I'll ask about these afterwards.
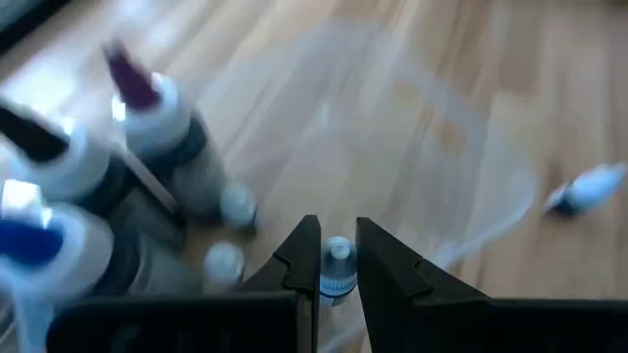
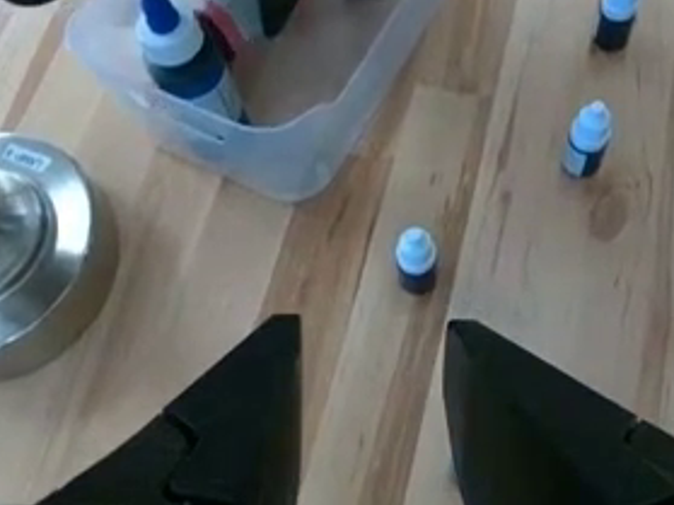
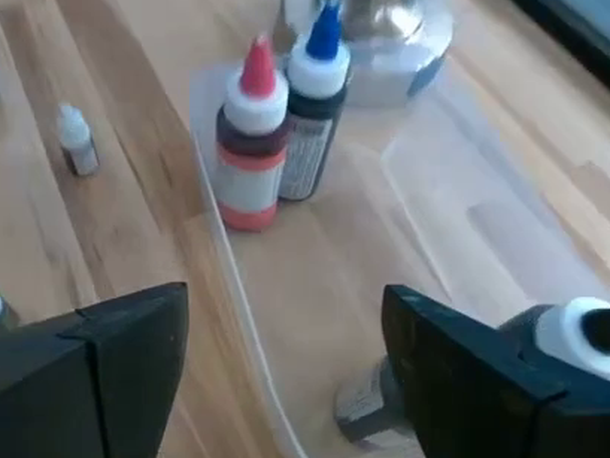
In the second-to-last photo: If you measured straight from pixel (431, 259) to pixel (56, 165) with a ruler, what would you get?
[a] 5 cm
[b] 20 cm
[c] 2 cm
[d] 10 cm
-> [b]
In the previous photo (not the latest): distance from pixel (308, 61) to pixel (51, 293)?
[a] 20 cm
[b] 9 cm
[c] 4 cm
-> [a]
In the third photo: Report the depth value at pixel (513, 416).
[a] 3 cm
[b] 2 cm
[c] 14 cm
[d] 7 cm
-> [d]
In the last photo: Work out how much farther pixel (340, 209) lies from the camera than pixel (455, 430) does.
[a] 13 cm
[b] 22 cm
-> [b]
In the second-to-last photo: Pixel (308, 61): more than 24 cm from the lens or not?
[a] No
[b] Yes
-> [b]
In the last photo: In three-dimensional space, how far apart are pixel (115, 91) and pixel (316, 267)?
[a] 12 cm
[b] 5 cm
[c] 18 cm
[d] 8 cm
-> [c]
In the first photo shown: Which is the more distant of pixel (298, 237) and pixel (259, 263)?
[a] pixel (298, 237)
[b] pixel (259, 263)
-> [b]
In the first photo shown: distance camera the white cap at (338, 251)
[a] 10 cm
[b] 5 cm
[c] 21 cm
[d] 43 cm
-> [a]
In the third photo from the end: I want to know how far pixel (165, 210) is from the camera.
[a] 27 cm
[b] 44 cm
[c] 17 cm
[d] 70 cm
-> [c]
